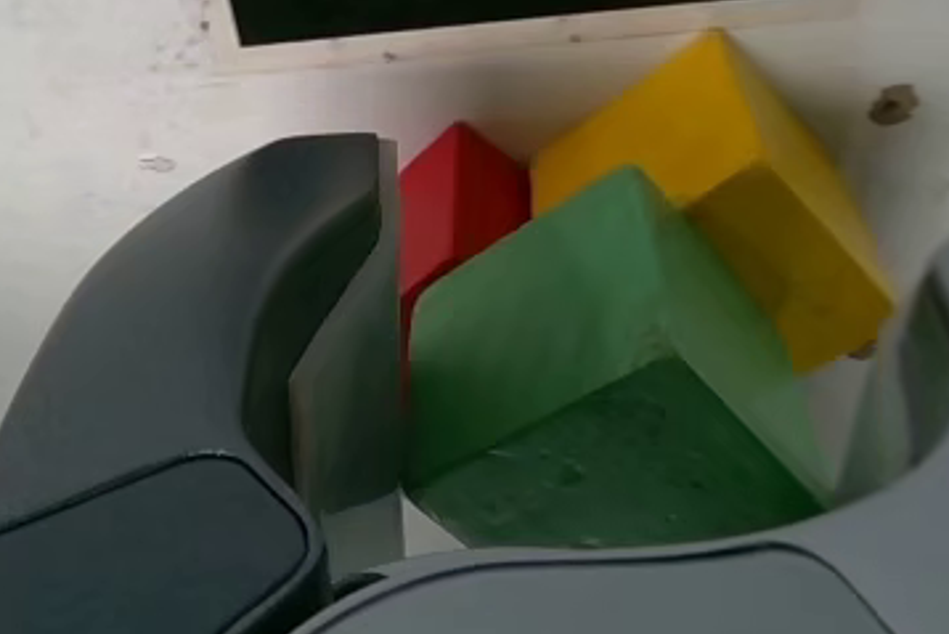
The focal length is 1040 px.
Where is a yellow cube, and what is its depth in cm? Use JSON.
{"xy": [714, 136], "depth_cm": 14.5}
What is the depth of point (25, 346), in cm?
23.1
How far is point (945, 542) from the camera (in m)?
0.062
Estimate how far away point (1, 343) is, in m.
0.232
